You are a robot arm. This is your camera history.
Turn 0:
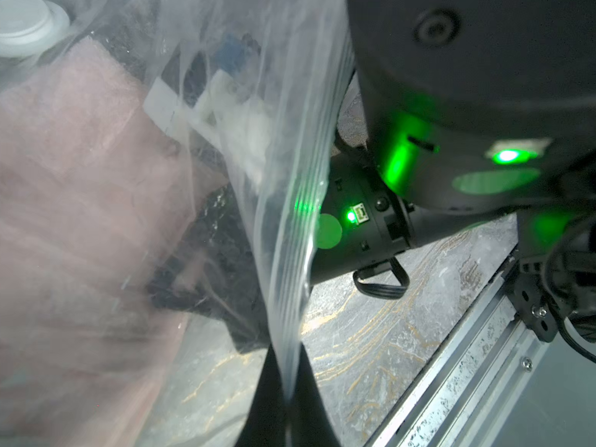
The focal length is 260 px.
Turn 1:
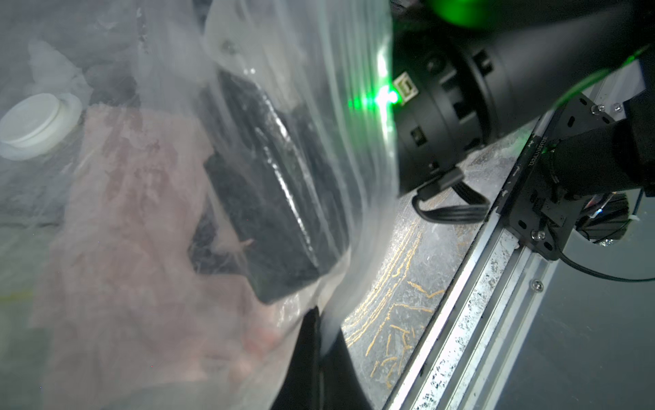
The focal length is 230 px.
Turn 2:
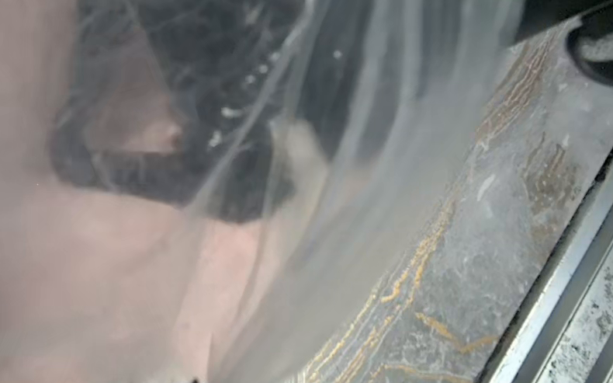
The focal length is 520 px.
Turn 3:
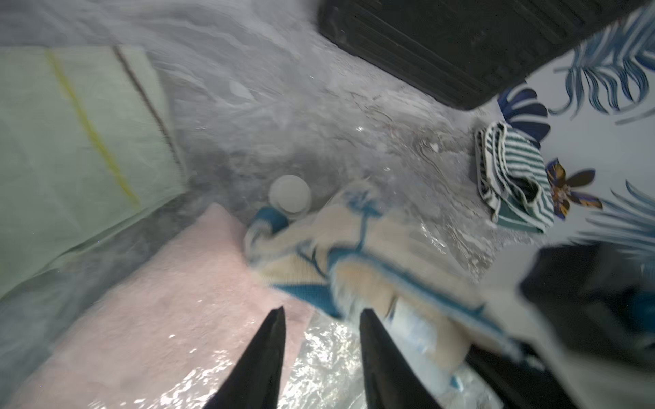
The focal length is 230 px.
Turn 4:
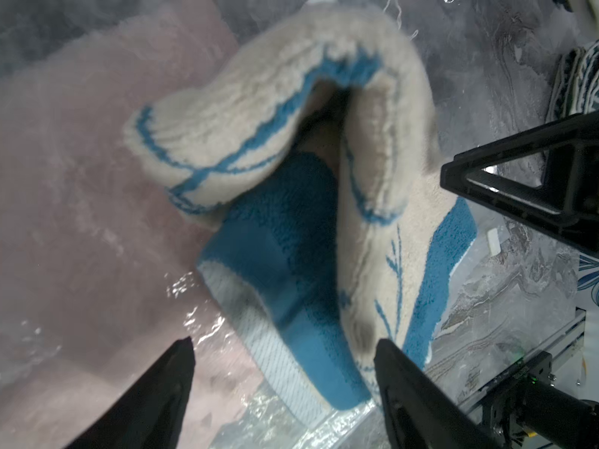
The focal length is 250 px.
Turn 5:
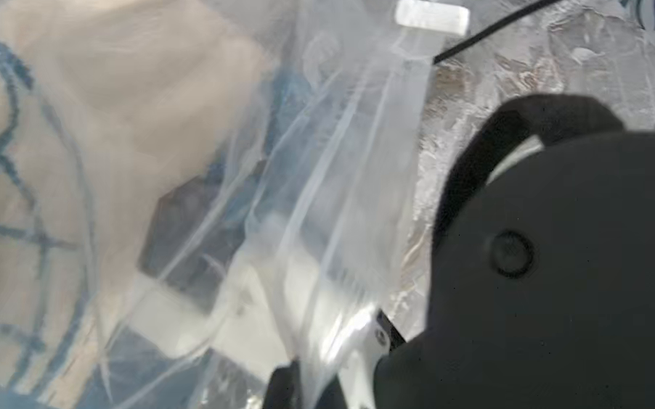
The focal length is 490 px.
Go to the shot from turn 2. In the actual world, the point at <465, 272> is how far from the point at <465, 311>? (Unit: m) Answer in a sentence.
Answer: They're about 0.015 meters apart.
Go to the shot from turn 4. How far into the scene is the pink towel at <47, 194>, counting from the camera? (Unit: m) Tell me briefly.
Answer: Depth: 0.107 meters.
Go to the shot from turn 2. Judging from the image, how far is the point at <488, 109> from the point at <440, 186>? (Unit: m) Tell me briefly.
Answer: Approximately 0.043 meters.
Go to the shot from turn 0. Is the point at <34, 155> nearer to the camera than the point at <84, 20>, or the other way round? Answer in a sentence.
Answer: The point at <34, 155> is the nearer one.
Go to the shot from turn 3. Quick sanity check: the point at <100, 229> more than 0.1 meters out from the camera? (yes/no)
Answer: Yes.
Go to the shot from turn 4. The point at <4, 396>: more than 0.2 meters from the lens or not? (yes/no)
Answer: No.
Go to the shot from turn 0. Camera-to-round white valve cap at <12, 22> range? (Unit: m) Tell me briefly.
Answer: Roughly 0.148 meters.
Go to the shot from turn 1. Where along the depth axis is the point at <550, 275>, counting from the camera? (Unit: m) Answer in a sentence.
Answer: I'd say 0.248 meters.
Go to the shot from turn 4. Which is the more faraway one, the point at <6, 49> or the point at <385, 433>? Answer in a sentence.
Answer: It would be the point at <385, 433>.
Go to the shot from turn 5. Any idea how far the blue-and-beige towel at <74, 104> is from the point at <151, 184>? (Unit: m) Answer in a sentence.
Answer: It comes to 0.057 meters.
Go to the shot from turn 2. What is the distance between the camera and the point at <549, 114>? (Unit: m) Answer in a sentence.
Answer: The camera is 0.268 meters from the point at <549, 114>.
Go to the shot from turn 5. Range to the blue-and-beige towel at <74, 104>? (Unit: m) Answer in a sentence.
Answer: The camera is 0.250 meters from the blue-and-beige towel at <74, 104>.
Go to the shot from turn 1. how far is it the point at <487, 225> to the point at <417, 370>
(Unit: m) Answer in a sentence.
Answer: It comes to 0.158 meters.
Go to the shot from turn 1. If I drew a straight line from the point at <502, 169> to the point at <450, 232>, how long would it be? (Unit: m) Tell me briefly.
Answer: approx 0.098 meters
